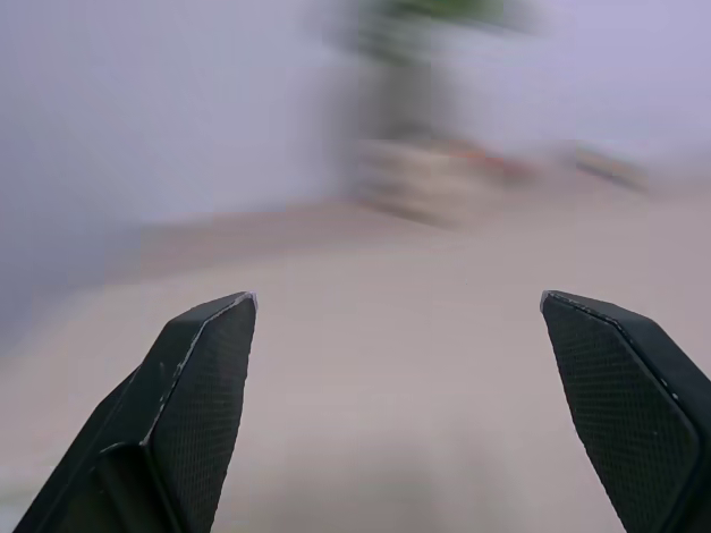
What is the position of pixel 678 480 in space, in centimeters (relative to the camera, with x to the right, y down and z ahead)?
(4.4, 2.9, 6.0)

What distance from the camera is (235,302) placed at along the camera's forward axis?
0.091m

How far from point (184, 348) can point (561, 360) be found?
0.075m

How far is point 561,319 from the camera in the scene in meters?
0.094

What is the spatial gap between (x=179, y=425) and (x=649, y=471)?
70mm

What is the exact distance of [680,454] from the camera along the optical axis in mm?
59

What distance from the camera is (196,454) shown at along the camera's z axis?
0.068 m

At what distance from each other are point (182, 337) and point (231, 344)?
0.015m

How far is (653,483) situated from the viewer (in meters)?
0.064

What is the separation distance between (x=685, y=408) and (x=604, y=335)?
1.9 centimetres

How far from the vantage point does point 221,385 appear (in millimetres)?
79

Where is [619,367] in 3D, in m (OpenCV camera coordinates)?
(0.043, 0.017, 0.072)

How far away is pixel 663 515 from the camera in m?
0.062

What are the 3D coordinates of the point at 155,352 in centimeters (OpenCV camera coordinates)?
(-3.1, 1.3, 6.9)

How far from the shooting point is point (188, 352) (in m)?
0.069

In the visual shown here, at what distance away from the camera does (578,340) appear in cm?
8.6
